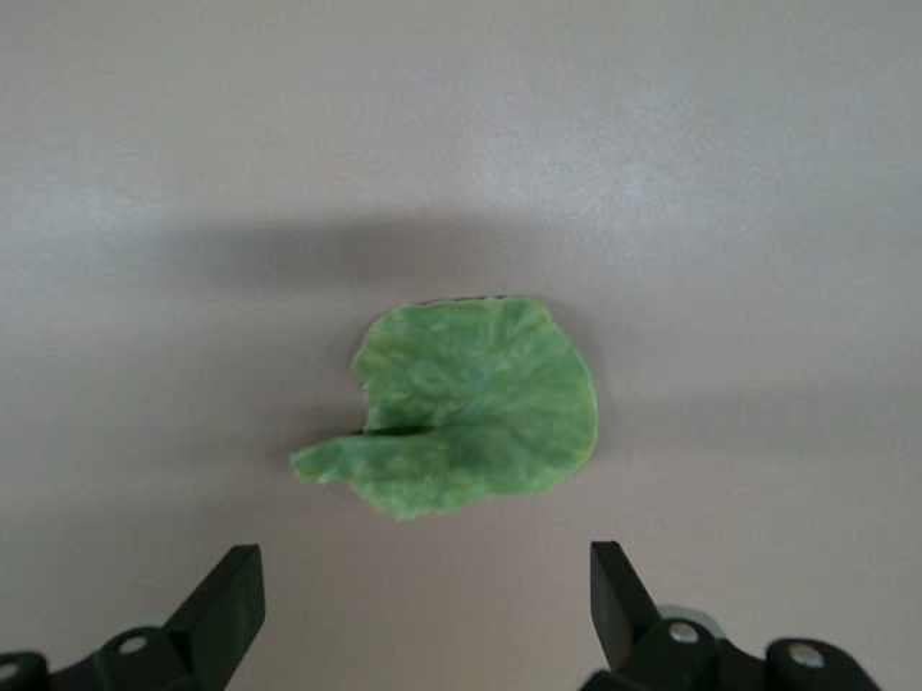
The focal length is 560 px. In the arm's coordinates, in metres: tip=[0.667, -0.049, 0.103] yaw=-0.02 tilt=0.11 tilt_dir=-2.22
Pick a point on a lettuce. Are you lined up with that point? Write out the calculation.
Lettuce: pixel (466, 406)
Going straight down, the gripper lands at: (454, 425)
Gap right in the image ≈ 0.006 m
Gap up in the image ≈ 0.010 m
Image right, in the arm's axes = (cos(yaw), sin(yaw)) = (cos(-0.02), sin(-0.02)) = (1.000, -0.020)
Image up, in the arm's axes = (-sin(yaw), cos(yaw)) = (0.020, 1.000)
Move = gap right · image right + gap up · image up = 0.006 · (1.000, -0.020) + 0.010 · (0.020, 1.000) = (0.006, 0.010) m
Target = tip + move = (0.667, -0.049) + (0.006, 0.010) = (0.673, -0.039) m
Length of the move = √(0.006² + 0.010²) = 0.012 m
Lined up (within 0.02 m)? 0.012 < 0.02, so yes
